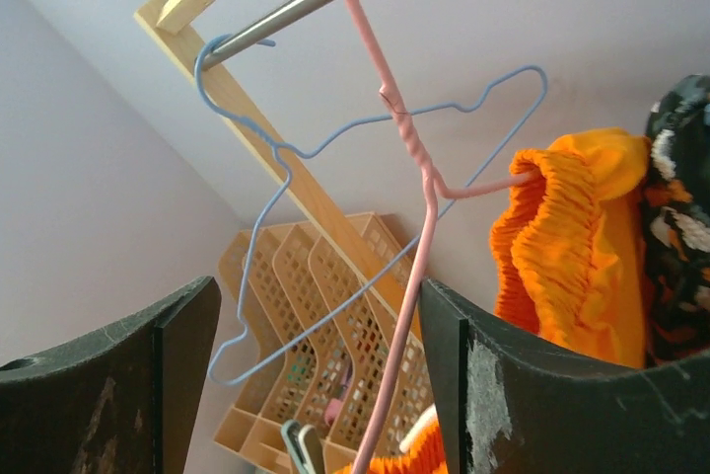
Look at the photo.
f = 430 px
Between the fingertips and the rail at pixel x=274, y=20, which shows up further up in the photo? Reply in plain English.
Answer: In the photo, the rail at pixel x=274, y=20 appears further up.
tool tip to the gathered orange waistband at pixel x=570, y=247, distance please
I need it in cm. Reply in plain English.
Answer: 13.9 cm in a straight line.
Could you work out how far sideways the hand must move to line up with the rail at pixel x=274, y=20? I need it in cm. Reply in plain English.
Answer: 2.4 cm left, approximately.
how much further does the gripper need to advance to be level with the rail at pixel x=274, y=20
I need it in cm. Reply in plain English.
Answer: Something like 13.2 cm.
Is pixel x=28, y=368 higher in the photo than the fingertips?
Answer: No.
